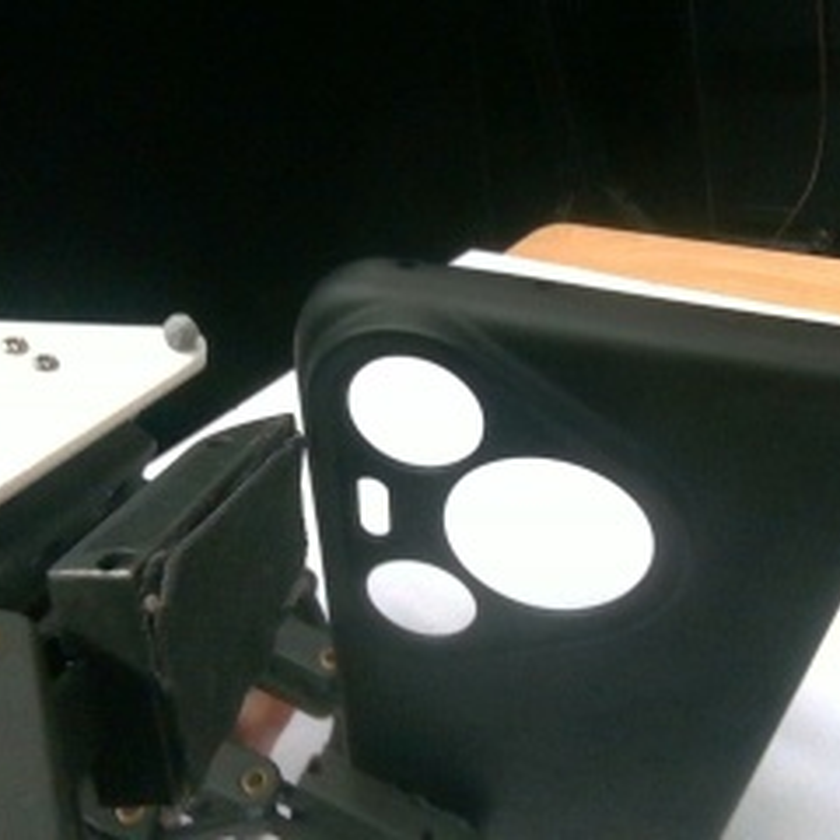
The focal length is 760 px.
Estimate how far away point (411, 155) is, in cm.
132.9
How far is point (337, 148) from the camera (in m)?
1.202
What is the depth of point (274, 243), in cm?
114.7
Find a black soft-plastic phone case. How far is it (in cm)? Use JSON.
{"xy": [680, 376], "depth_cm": 7.8}
